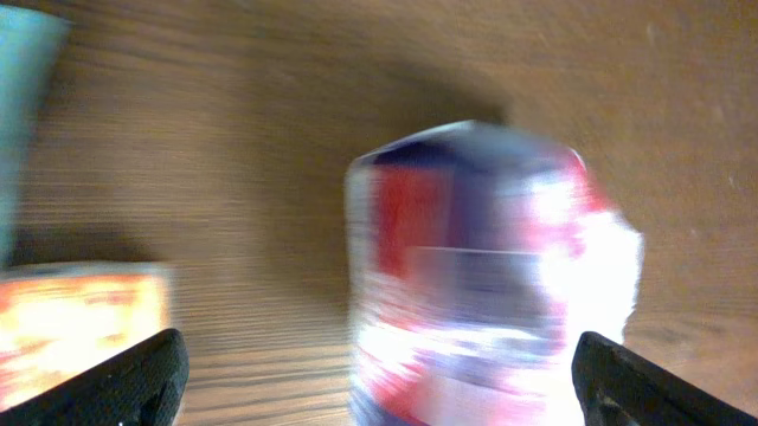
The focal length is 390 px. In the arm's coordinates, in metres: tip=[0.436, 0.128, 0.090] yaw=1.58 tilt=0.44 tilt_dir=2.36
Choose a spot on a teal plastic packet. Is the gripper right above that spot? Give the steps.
Teal plastic packet: pixel (32, 31)
Where the gripper would land: (312, 260)
Gap right in the image ≈ -0.098 m
Gap up in the image ≈ 0.092 m
Image right, in the arm's axes = (cos(yaw), sin(yaw)) = (cos(1.58), sin(1.58)) = (-0.009, 1.000)
Image up, in the arm's axes = (-sin(yaw), cos(yaw)) = (-1.000, -0.009)
Move = gap right * image right + gap up * image up = -0.098 * (-0.009, 1.000) + 0.092 * (-1.000, -0.009) = (-0.091, -0.099) m
New position = tip + move = (0.436, 0.128) + (-0.091, -0.099) = (0.345, 0.029) m
Distance to move = sqrt((-0.091)^2 + (-0.099)^2) = 0.134 m
Lined up (within 0.02 m)? 0.134 >= 0.02, so no
